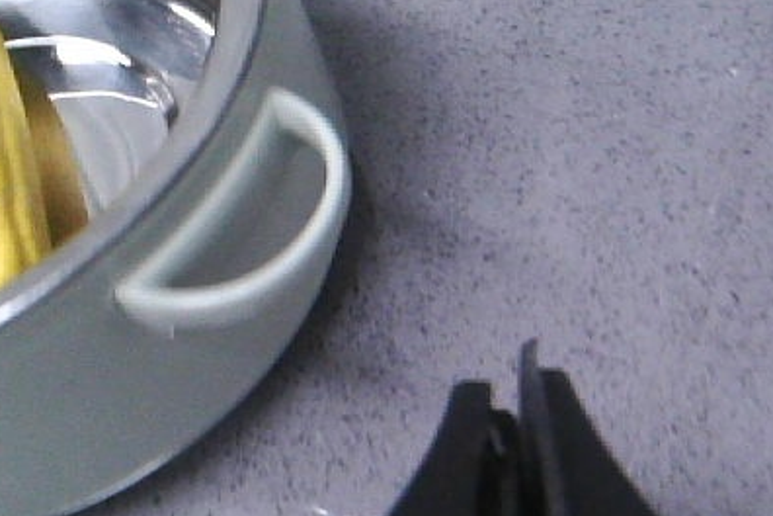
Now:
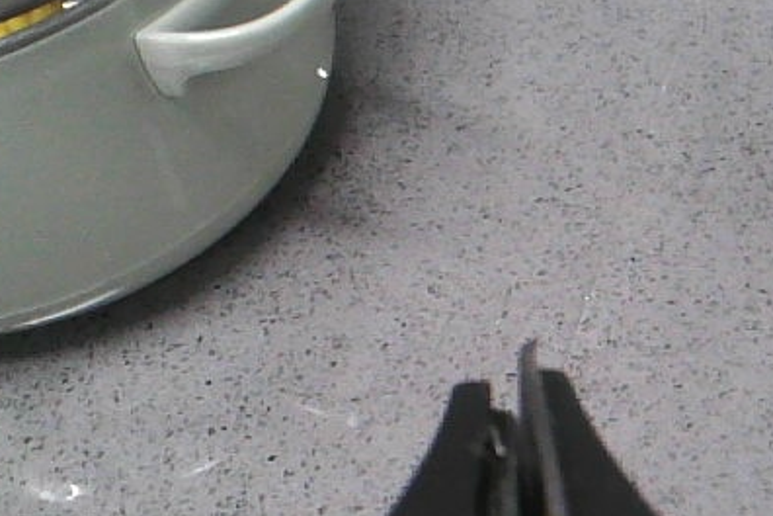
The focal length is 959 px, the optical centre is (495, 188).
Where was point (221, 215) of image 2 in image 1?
[227, 401]
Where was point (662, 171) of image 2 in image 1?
[708, 316]
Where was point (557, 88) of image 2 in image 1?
[594, 208]
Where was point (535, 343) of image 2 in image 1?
out of view
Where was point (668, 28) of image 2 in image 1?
[718, 130]
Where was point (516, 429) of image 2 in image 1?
on the gripper
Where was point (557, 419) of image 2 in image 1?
on the gripper
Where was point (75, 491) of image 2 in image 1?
out of view
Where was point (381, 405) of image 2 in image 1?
out of view
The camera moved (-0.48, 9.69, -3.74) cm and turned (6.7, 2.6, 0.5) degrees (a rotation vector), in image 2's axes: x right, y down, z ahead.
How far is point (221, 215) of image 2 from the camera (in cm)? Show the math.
In image 1: (227, 401)
Lens distortion: small
Without the rotation = (227, 401) rotated by (-6.7, -2.6, -0.5) degrees = (172, 529)
Disparity in y = 529 - 215 = 314 px
Pixels from centre = 529 - 188 = 341 px
Depth = (focal length * move down - pixels from centre * move ahead) / disparity = (959 * 9.69 - 341 * (-3.74)) / 314 = (9292.71 - (-1275.34)) / 314 = 10568.05 / 314 = 33.7 cm
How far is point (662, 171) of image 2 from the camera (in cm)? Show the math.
In image 1: (708, 316)
Lens distortion: small
Without the rotation = (708, 316) rotated by (-6.7, -2.6, -0.5) degrees = (669, 429)
Disparity in y = 429 - 171 = 258 px
Pixels from centre = 429 - 188 = 241 px
Depth = (focal length * move down - pixels from centre * move ahead) / disparity = (959 * 9.69 - 241 * (-3.74)) / 258 = (9292.71 - (-901.34)) / 258 = 10194.05 / 258 = 39.5 cm
